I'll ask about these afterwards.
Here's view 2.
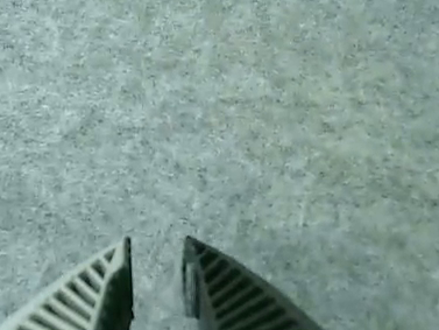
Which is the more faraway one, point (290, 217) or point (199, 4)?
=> Point (199, 4)
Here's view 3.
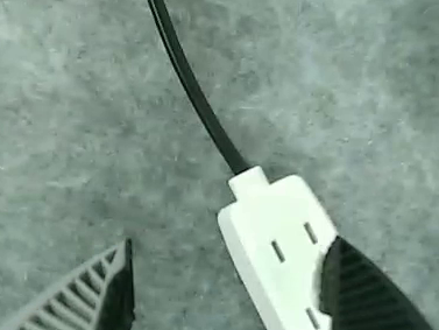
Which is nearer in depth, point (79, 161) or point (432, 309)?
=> Point (79, 161)
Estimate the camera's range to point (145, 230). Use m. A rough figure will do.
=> Approximately 0.17 meters
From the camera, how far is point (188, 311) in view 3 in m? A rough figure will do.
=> Approximately 0.17 meters
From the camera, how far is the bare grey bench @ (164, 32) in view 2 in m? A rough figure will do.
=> Approximately 0.24 meters
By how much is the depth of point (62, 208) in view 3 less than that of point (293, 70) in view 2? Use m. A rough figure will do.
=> 0.08 meters
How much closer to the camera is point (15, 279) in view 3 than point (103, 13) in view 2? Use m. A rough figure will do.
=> 0.09 meters
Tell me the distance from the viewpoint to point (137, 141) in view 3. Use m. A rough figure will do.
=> Approximately 0.17 meters
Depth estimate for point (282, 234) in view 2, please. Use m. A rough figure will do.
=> Approximately 0.21 meters
